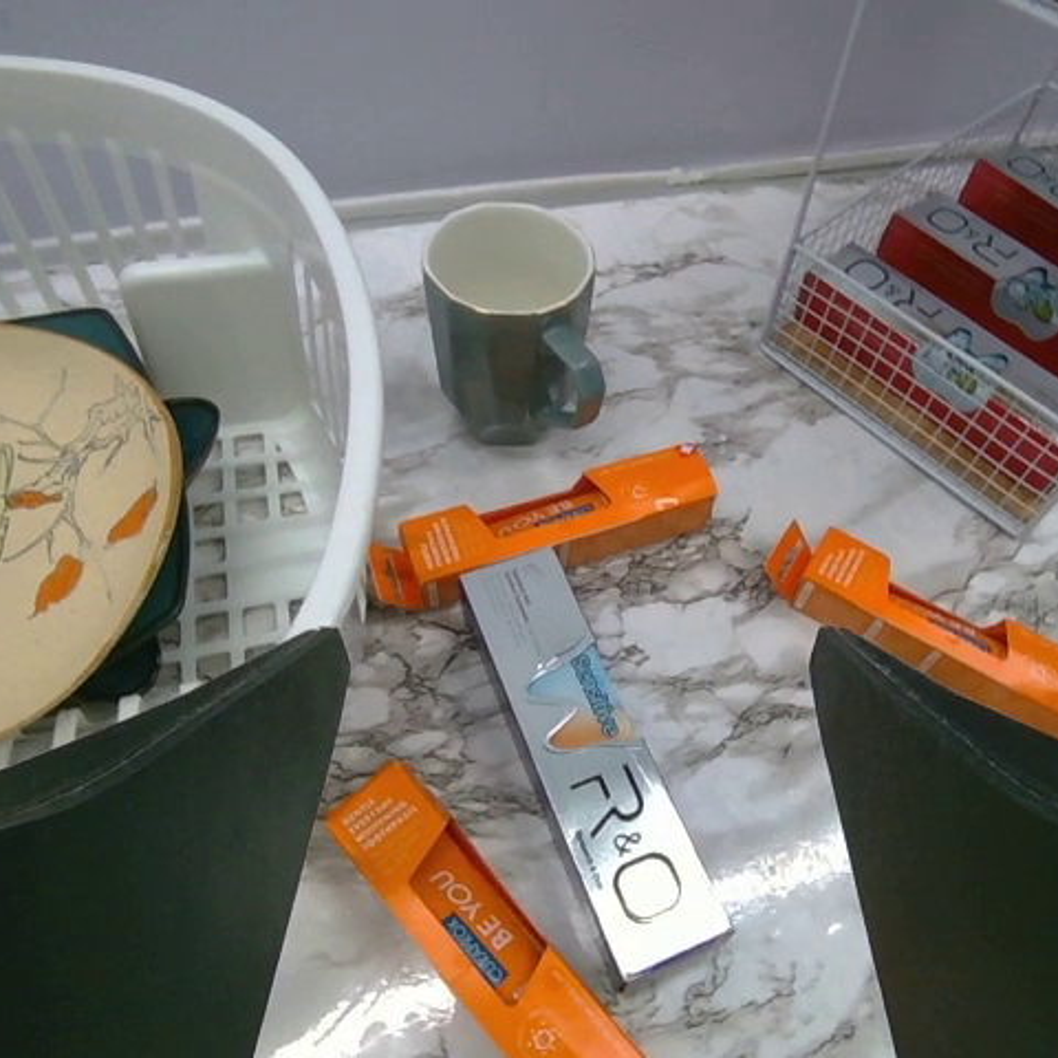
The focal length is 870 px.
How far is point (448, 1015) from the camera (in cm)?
33.6
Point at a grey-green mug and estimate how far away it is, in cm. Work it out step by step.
Pixel: (508, 270)
Edge pixels: (503, 204), (523, 443)
Size in the image = √((523 - 503)² + (443 - 204)²) = 240 px
Physical size ≈ 12.5 cm
Distance = focal length · physical size / size in the image = 870 · 12.5 / 240 = 45.3 cm
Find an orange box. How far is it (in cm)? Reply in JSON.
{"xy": [391, 827], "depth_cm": 34.1}
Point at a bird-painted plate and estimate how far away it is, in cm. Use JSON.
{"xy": [38, 468], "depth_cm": 37.2}
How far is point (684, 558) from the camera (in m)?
0.46
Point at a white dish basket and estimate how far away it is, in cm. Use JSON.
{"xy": [58, 186], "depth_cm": 42.2}
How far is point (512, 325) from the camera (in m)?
0.40
